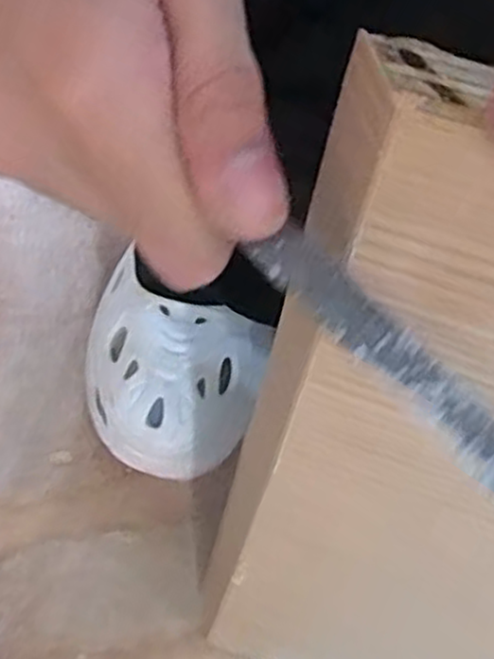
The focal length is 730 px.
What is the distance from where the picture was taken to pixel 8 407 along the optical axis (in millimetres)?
488

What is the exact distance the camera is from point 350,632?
1.482ft

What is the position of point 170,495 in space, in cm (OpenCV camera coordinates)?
(-4.6, 9.7, 46.9)

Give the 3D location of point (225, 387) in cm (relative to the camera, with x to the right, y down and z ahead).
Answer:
(-1.3, 3.2, 45.5)

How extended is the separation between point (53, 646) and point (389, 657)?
0.605 feet

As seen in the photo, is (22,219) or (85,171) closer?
(85,171)

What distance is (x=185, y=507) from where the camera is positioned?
46.6cm

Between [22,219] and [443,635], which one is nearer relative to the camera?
[443,635]

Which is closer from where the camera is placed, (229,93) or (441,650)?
(229,93)

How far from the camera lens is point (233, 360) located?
0.459m

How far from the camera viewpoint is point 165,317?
1.500 feet

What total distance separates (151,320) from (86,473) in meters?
0.102

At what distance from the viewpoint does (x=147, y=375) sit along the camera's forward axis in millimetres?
448

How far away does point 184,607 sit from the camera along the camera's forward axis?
0.443 meters

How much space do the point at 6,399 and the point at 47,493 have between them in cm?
6.7

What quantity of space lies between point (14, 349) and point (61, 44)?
1.345 feet

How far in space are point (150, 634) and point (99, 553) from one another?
0.053 meters

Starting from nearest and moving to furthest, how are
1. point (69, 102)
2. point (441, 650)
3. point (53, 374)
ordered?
1. point (69, 102)
2. point (441, 650)
3. point (53, 374)

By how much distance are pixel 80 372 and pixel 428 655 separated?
0.267 meters

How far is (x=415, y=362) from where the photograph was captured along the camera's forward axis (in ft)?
0.421

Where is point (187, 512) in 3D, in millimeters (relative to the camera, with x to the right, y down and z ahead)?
(-35, 106, 466)

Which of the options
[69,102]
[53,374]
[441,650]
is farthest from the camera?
[53,374]

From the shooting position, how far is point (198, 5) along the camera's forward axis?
4.89 inches
